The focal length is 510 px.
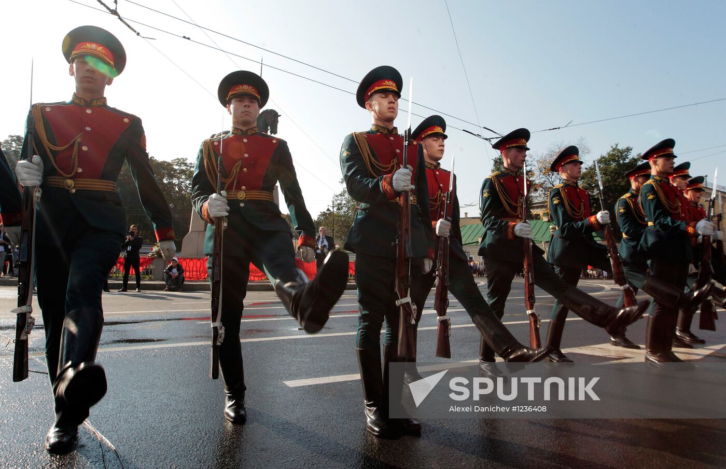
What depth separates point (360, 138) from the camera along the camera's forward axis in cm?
344

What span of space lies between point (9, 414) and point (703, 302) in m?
6.56

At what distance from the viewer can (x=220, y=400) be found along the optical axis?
3.65 meters

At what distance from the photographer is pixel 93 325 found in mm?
2490

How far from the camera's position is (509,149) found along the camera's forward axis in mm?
4844

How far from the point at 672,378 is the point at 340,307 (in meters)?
7.09

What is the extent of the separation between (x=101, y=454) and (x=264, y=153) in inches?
77.6

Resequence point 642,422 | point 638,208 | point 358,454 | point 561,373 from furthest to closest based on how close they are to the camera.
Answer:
1. point 638,208
2. point 561,373
3. point 642,422
4. point 358,454

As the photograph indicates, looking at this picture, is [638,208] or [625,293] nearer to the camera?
[625,293]

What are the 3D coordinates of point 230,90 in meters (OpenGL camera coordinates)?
(-0.92, 1.00, -3.58)

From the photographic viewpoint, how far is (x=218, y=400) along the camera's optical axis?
11.9 ft

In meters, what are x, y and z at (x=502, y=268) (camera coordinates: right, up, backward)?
(1.26, -0.31, -4.64)

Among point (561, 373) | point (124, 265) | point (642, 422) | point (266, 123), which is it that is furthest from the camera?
point (266, 123)

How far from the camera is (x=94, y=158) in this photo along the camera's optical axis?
2904 millimetres

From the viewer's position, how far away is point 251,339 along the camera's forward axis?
20.7 ft

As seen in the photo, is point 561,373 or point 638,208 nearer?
point 561,373

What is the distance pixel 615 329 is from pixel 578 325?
4.70 metres

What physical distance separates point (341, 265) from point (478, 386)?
6.99ft

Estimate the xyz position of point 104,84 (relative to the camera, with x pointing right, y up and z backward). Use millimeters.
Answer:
(-1548, 899, -3082)

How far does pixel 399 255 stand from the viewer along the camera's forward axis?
3.12 meters

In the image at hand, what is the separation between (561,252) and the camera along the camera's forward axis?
5.34m

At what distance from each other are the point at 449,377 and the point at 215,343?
2.28 m
